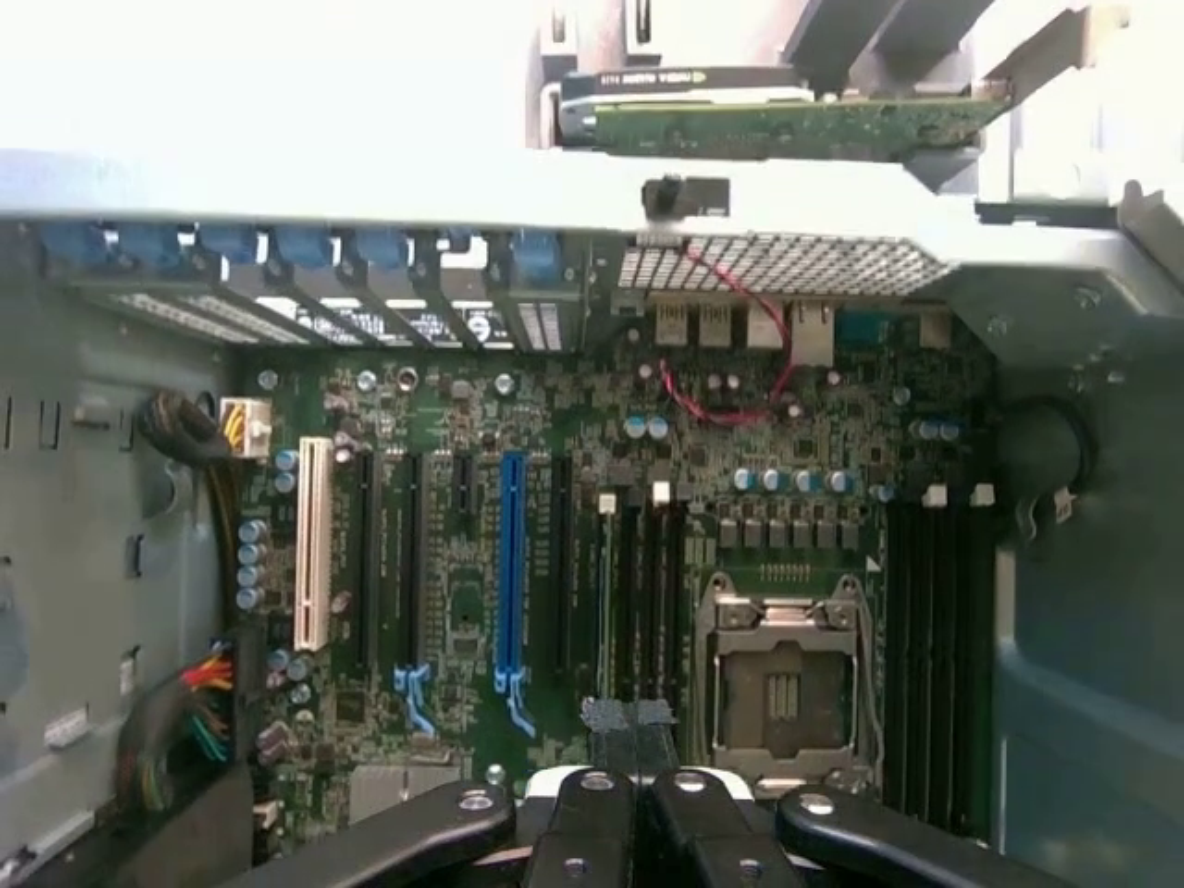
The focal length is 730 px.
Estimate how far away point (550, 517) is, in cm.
30.4
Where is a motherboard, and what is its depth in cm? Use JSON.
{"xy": [494, 541], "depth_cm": 31.1}
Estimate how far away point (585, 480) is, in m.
0.31
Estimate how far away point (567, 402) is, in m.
0.31
